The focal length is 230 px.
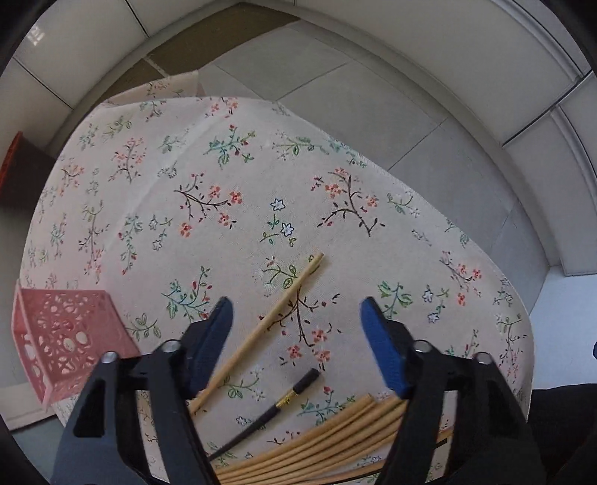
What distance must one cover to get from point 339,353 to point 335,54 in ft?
2.274

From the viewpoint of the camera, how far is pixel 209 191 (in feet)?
0.496

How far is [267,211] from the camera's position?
0.482 feet

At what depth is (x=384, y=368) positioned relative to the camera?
0.079 metres

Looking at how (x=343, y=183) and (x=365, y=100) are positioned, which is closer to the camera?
(x=343, y=183)

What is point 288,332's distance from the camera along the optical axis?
0.136 metres

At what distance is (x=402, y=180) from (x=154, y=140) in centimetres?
42.7

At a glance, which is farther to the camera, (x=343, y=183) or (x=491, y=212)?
(x=491, y=212)

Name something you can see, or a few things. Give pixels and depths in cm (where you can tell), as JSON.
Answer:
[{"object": "single bamboo chopstick", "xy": [261, 330], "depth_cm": 13.7}, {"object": "floral tablecloth", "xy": [224, 179], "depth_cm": 15.2}, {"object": "pink perforated basket", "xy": [63, 336]}, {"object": "gold band", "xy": [287, 398]}]

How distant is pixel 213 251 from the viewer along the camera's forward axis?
14.5cm

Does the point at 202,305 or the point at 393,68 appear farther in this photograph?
the point at 393,68

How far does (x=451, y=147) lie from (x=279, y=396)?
0.586 metres

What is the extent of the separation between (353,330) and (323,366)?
0.101ft

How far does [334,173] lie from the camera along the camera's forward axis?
0.498 ft

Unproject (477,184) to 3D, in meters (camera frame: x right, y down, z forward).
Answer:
(0.428, -0.141, 0.412)

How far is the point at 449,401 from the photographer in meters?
0.122

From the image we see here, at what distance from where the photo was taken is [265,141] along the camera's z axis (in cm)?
15.6

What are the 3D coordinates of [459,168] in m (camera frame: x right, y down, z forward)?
(0.374, -0.174, 0.419)
